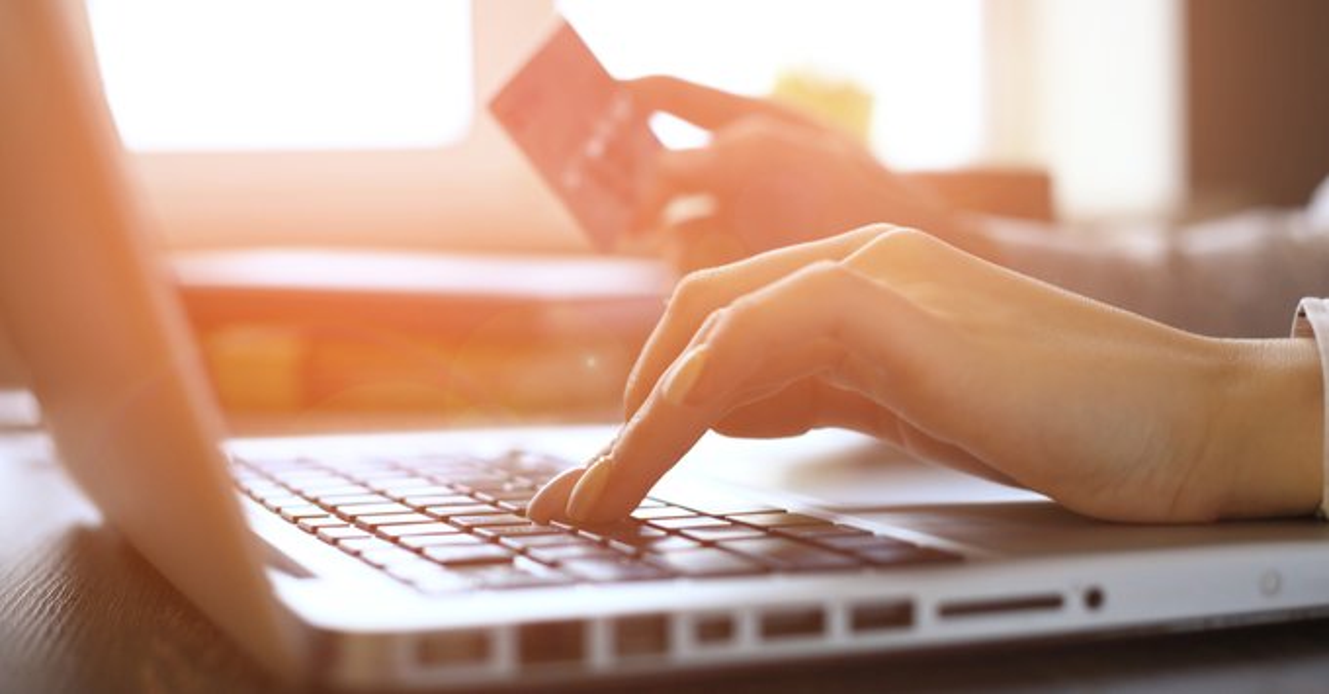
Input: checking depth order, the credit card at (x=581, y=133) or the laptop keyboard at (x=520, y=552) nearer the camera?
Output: the laptop keyboard
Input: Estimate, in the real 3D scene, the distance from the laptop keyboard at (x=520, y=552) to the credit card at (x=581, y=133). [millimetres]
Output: 421 millimetres
